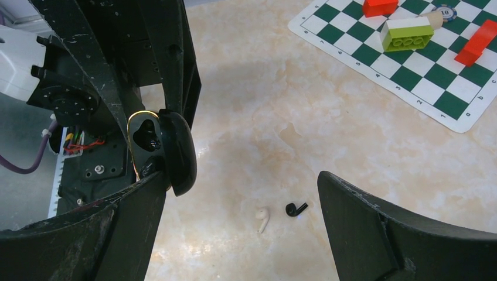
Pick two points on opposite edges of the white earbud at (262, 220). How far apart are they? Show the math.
Actual size ≈ 3.0 cm
Edge pixels: (262, 208), (262, 231)
Size in pixels = 231 − 208 = 23 px
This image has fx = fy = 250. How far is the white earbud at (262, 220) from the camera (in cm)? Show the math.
Distance from the camera = focal length × actual size ÷ size in pixels = 250 × 3.0 ÷ 23 = 32.6 cm
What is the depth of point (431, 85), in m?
0.394
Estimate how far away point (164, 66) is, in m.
0.157
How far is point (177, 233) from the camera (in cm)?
34.9
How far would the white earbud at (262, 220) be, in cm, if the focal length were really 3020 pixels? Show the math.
Distance from the camera = focal length × actual size ÷ size in pixels = 3020 × 3.0 ÷ 23 = 393.9 cm
